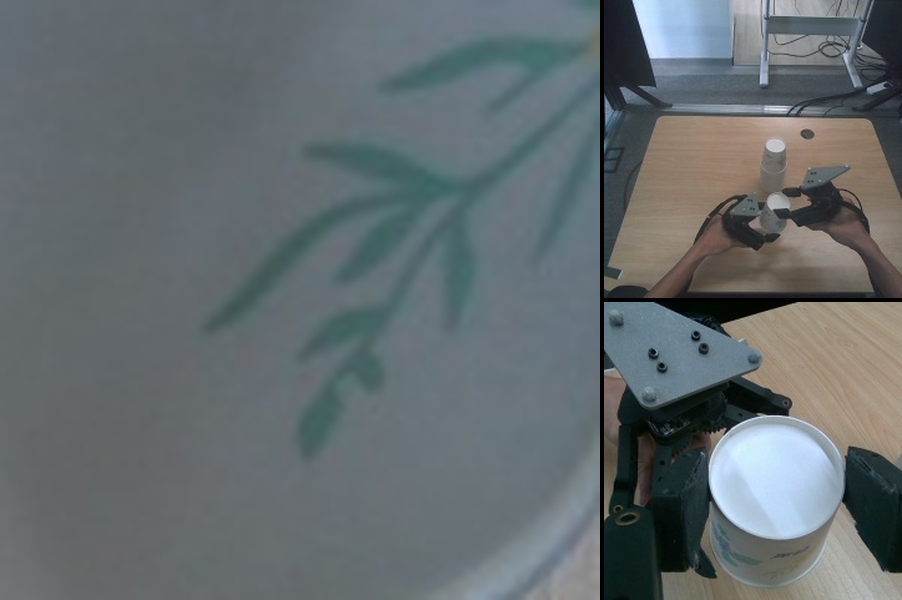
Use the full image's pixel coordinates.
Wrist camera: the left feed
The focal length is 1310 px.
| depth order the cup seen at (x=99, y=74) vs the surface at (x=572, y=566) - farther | surface at (x=572, y=566) |
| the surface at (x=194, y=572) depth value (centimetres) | 6 |
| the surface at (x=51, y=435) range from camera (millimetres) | 59 |
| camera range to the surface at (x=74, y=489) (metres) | 0.06 |
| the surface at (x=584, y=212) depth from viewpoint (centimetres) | 6 |
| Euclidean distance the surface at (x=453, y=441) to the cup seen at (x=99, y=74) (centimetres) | 3 |
